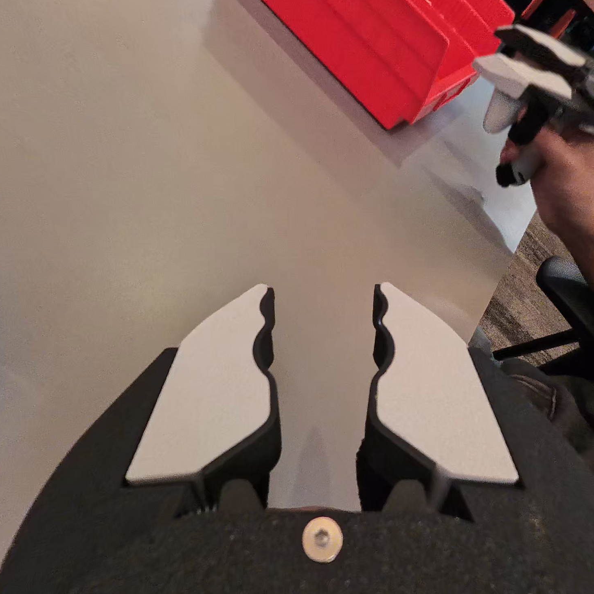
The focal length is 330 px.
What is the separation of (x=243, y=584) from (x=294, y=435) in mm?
176

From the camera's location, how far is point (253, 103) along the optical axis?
0.322 m

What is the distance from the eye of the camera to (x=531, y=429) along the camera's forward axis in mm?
64

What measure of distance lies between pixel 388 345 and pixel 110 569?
2.87 inches

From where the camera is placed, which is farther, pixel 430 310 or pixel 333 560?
pixel 430 310

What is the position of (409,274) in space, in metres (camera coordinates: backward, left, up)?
(-0.304, -0.110, 0.020)

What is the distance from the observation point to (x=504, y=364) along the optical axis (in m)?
0.402

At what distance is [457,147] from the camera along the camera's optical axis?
424mm

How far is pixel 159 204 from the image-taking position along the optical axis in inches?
9.74

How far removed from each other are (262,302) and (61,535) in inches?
2.94

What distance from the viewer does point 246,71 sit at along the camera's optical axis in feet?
1.102

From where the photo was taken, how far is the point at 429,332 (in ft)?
0.308

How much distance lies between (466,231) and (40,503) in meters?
0.400

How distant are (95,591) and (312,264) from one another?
23.9 cm

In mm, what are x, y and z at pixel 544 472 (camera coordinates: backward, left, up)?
(-56, -47, -33)

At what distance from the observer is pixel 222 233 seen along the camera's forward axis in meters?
0.255

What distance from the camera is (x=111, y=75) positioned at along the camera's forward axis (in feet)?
0.913

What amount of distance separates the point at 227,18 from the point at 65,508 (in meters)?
0.437

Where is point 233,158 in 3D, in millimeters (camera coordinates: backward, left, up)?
(-287, 51, 114)
